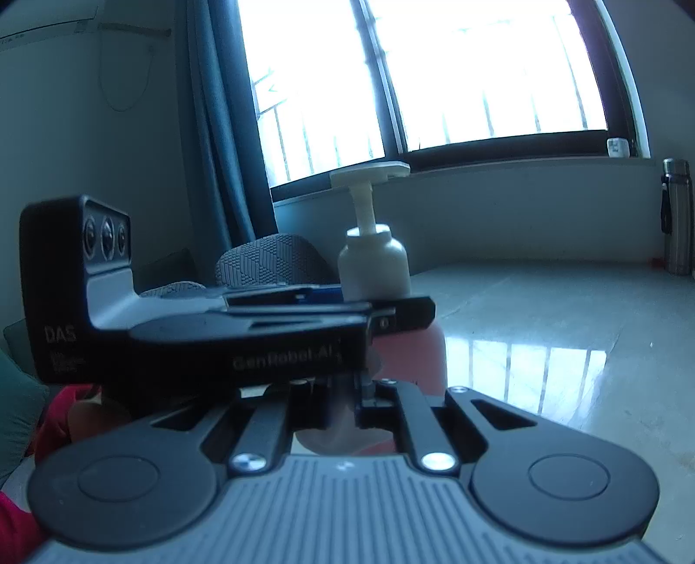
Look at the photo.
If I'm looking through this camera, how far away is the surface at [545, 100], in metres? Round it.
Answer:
0.68 metres
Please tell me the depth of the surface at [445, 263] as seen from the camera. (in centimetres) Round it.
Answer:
91 centimetres
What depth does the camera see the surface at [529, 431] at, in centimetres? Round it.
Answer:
6 centimetres
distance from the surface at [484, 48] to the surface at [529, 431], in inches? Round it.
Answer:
44 inches
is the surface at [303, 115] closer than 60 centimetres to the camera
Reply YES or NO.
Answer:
NO
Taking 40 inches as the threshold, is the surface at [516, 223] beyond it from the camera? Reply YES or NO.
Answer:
NO
